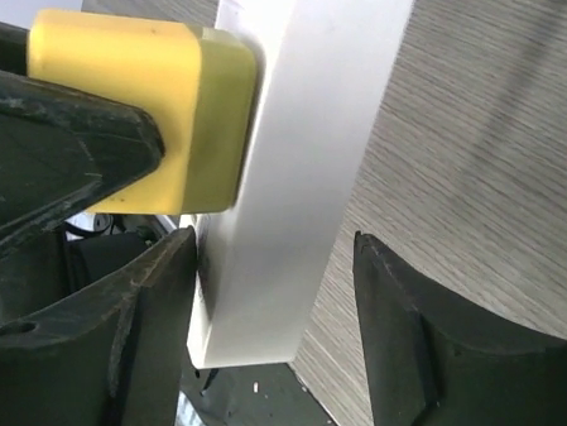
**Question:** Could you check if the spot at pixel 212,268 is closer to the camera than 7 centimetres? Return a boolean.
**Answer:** false

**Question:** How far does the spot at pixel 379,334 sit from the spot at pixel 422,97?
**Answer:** 13.1 centimetres

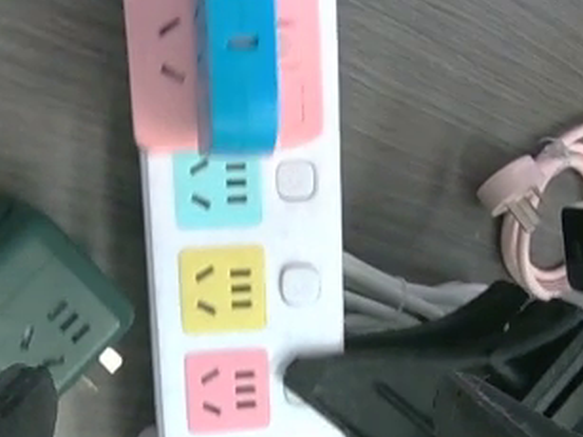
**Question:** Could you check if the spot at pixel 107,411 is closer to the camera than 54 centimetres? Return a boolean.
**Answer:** true

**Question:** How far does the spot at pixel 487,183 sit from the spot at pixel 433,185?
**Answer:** 2.9 centimetres

